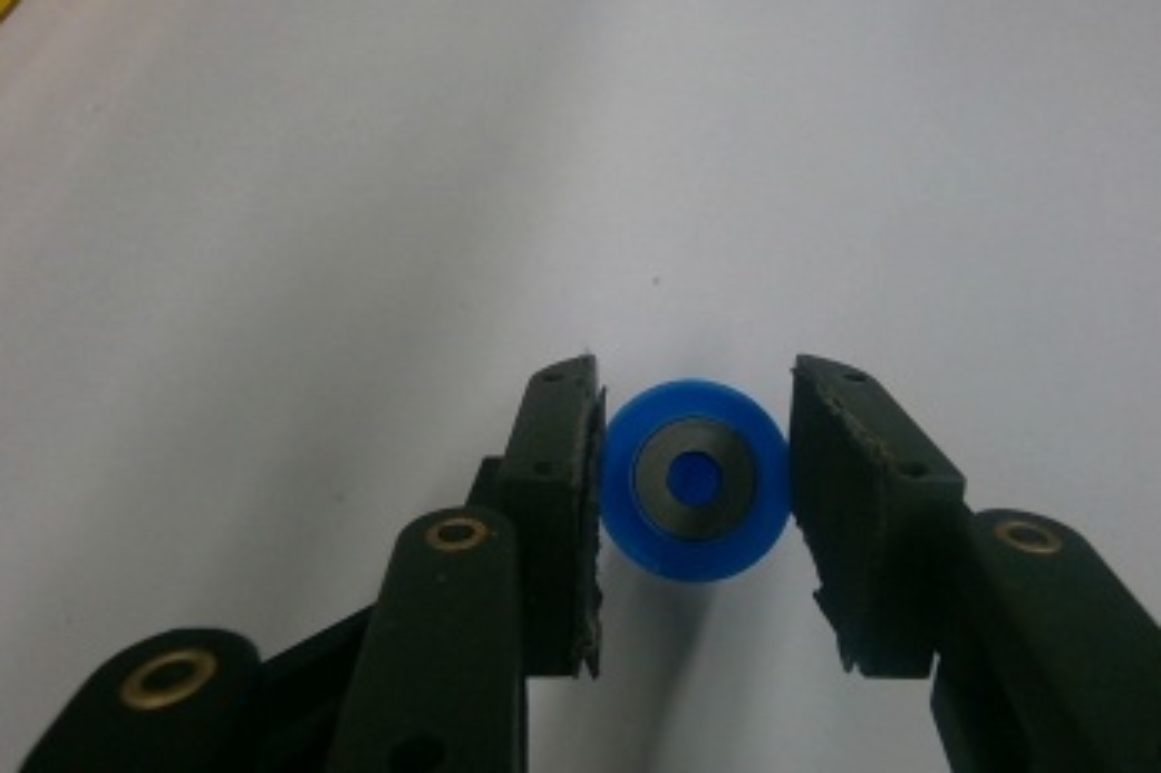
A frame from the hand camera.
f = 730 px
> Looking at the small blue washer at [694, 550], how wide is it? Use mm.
~22 mm
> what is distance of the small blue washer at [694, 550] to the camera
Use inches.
~3.4 in
